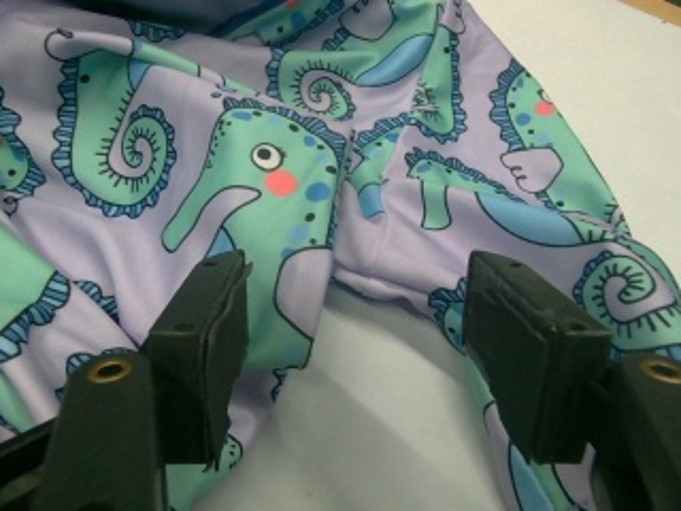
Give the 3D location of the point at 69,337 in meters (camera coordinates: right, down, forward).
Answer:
(-0.057, 0.017, 0.093)

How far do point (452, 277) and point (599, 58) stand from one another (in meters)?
0.220

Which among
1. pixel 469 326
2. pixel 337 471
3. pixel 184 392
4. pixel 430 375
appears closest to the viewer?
pixel 184 392

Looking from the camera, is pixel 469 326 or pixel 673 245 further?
pixel 673 245

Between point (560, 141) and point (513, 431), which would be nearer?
point (513, 431)

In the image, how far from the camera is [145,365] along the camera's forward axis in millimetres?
64

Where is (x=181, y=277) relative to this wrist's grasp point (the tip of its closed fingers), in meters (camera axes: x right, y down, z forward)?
(-0.044, -0.001, 0.005)

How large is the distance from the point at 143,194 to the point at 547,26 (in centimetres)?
27.0

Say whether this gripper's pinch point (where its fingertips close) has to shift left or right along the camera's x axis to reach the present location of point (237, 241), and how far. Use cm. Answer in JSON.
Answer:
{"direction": "left", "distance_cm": 2.8}

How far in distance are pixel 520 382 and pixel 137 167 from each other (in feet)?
0.406

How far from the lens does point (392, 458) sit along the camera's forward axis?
0.124m

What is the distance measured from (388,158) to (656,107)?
0.569 feet

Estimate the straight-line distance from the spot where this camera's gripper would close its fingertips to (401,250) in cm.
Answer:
3.4

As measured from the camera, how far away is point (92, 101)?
15.1 centimetres

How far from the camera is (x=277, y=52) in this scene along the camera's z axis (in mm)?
193

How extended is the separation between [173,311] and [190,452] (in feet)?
0.071

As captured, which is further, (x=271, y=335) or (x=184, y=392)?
(x=271, y=335)

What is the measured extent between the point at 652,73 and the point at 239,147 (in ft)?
0.868

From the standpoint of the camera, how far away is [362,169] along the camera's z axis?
6.57 inches

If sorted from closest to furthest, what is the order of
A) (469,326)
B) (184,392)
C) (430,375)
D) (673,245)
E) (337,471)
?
(184,392), (469,326), (337,471), (430,375), (673,245)

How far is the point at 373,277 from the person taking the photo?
0.148m

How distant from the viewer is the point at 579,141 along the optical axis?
20.9 centimetres

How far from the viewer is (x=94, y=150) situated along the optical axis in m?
0.146

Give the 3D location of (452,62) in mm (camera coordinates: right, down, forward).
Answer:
(52, -90, 218)

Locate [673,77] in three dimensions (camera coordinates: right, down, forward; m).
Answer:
(0.191, -0.102, 0.274)

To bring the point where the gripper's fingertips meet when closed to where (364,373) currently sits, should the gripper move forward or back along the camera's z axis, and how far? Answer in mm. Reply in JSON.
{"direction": "forward", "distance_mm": 24}

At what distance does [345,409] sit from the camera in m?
0.130
